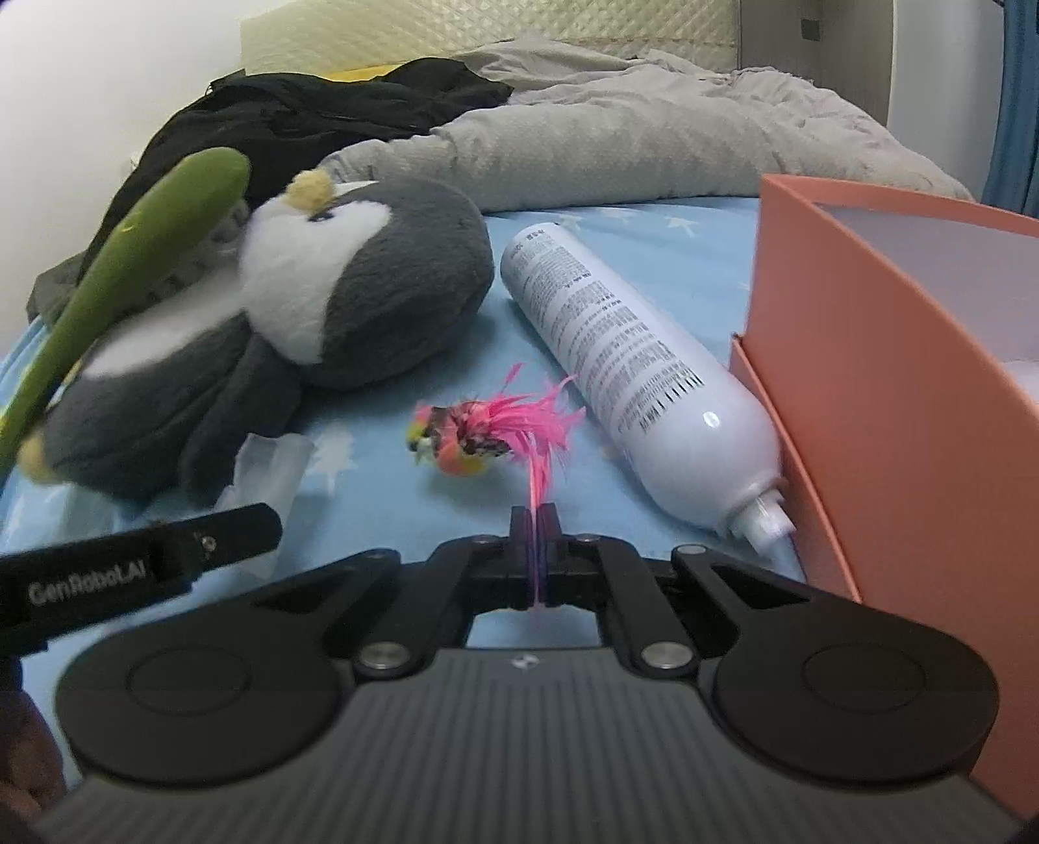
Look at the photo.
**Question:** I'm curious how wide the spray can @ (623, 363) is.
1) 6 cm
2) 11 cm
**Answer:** 1) 6 cm

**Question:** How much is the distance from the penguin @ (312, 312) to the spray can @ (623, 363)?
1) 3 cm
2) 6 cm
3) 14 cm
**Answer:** 3) 14 cm

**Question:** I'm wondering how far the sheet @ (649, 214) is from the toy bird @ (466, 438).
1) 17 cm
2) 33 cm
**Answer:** 2) 33 cm

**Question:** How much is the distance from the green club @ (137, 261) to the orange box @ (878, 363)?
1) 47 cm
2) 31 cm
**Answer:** 2) 31 cm

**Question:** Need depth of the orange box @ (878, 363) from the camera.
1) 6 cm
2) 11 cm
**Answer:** 2) 11 cm

